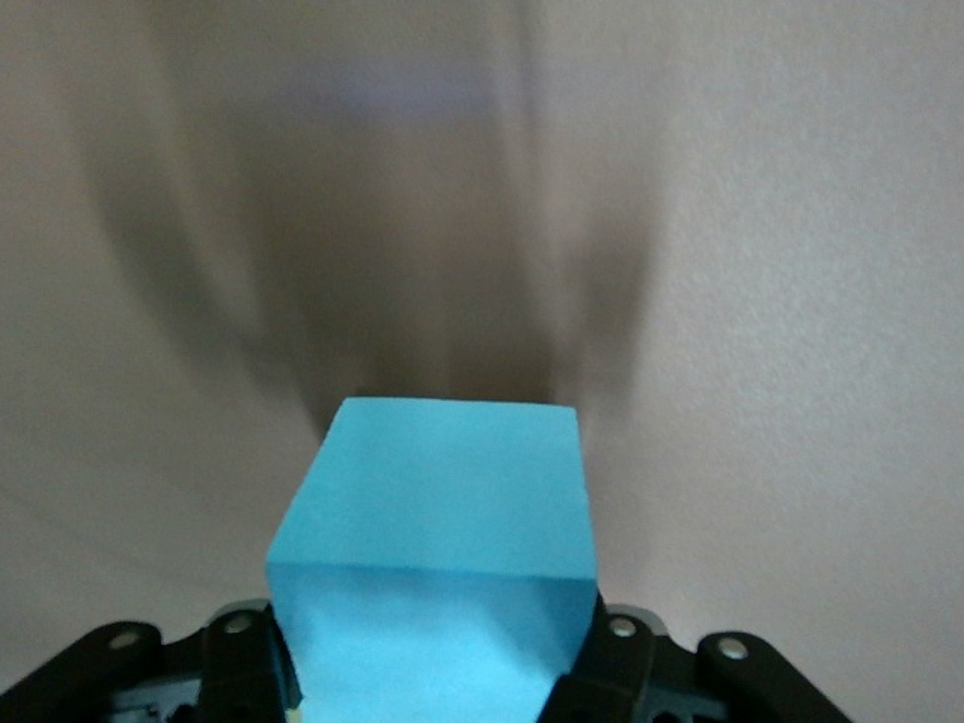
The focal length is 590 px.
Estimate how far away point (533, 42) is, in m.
0.126
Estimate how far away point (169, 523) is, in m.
0.224
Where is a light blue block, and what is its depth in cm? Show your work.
Location: (433, 556)
Edge pixels: (268, 560), (594, 560)
Size in pixels = 594 − 268 = 326 px
Real size ≈ 5.9 cm
Depth = focal length × real size / size in pixels = 590 × 5.9 / 326 = 10.7 cm
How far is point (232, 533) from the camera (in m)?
0.220
